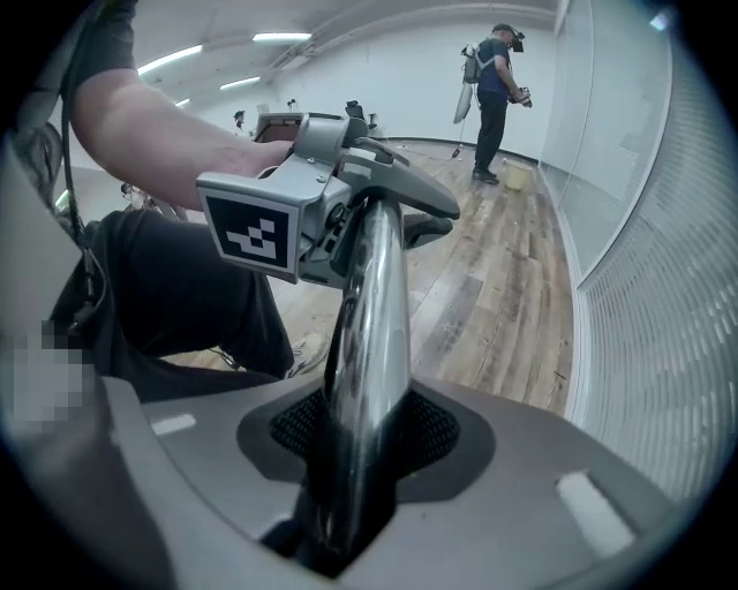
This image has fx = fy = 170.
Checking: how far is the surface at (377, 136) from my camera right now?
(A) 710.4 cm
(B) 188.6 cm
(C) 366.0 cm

C

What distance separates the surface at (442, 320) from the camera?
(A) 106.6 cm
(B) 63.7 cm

B

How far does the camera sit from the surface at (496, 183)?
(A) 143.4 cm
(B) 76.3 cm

A

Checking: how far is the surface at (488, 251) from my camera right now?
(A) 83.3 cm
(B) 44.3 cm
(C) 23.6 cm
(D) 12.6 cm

A

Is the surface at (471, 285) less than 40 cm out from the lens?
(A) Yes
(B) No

B

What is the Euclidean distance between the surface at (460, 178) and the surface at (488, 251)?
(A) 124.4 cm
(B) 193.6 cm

A

